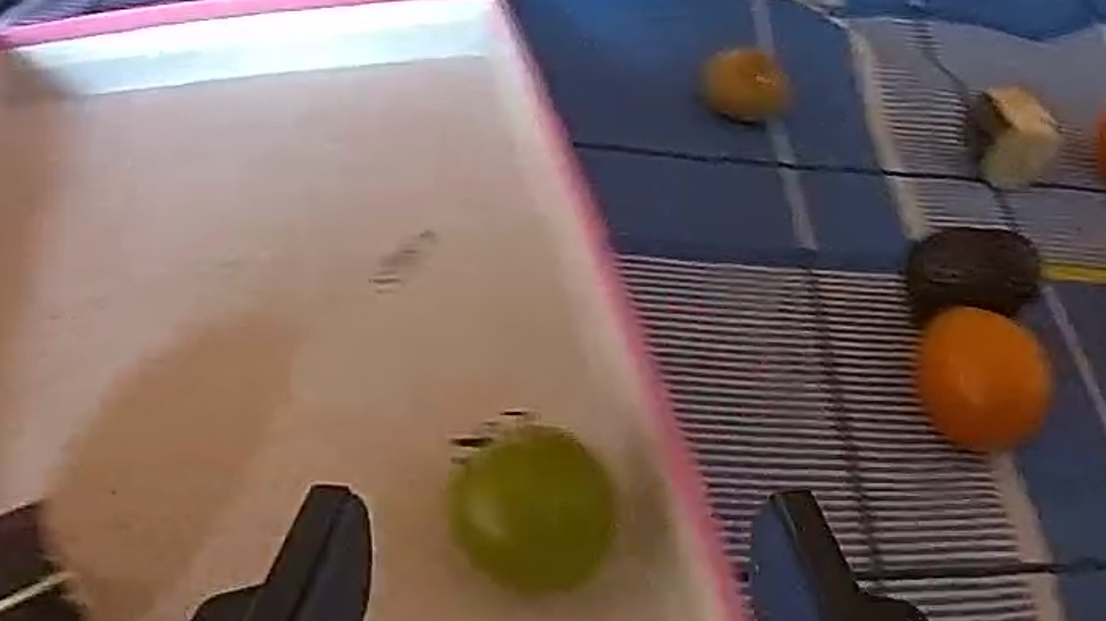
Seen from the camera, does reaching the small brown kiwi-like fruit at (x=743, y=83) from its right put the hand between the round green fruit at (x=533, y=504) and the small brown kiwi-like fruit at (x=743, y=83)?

no

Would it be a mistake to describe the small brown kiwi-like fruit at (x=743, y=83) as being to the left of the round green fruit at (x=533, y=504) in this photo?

yes

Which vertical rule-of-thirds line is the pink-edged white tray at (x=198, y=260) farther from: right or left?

right

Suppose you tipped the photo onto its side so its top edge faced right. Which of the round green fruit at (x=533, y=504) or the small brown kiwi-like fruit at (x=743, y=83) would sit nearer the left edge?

the round green fruit

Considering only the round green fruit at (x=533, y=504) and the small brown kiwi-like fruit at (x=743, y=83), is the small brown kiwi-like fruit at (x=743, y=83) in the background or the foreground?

the background

